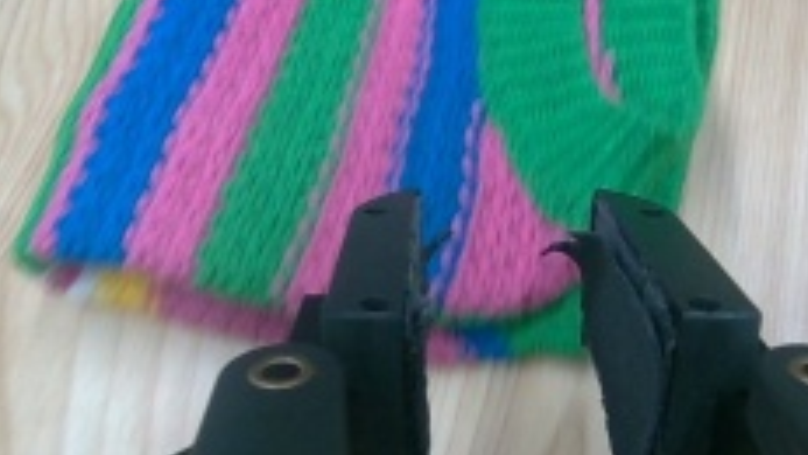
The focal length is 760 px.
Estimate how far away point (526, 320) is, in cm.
14.4
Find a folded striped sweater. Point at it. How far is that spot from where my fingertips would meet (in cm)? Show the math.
Where the fingertips would meet: at (519, 280), depth ≈ 11.2 cm
Folded striped sweater: at (410, 71), depth ≈ 16.9 cm
Ahead = object depth - fingertip depth = 16.9 - 11.2 = 5.7 cm
Right of the fingertips ≈ -1.9 cm
Down from the fingertips ≈ -4.5 cm
Distance = sqrt(ahead^2 + right^2 + down^2) = sqrt(5.7^2 + (-1.9)^2 + (-4.5)^2) = 7.5 cm
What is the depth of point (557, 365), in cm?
14.5
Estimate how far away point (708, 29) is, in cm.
16.6
